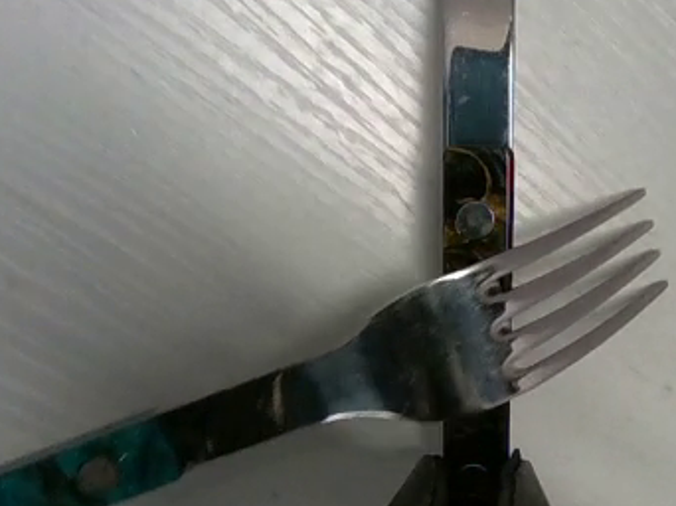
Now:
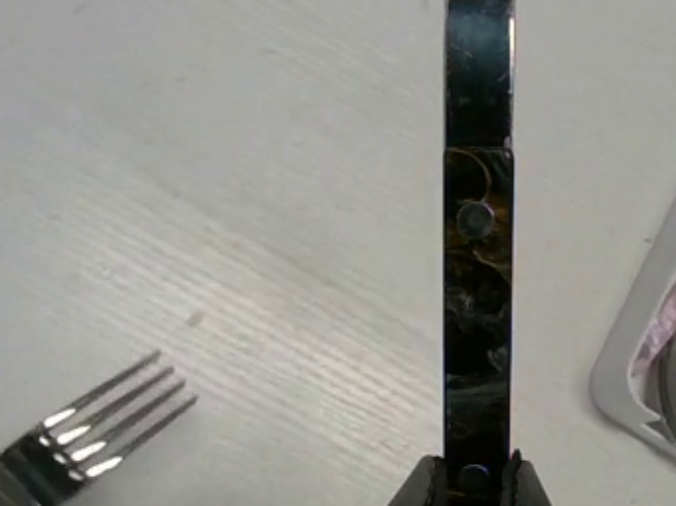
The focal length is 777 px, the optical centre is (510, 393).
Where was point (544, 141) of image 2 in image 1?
out of view
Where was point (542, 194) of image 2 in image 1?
out of view
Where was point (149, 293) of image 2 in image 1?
out of view
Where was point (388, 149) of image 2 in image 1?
out of view
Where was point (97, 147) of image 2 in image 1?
out of view
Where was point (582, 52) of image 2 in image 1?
out of view
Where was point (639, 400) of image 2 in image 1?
out of view
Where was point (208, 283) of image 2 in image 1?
out of view
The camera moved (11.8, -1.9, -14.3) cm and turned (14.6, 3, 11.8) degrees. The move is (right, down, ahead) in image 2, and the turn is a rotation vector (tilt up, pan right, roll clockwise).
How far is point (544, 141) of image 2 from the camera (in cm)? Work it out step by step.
In image 1: out of view, so can't triangulate
Estimated depth ≈ 35.9 cm
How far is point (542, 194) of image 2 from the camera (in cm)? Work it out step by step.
In image 1: out of view, so can't triangulate
Estimated depth ≈ 35.7 cm
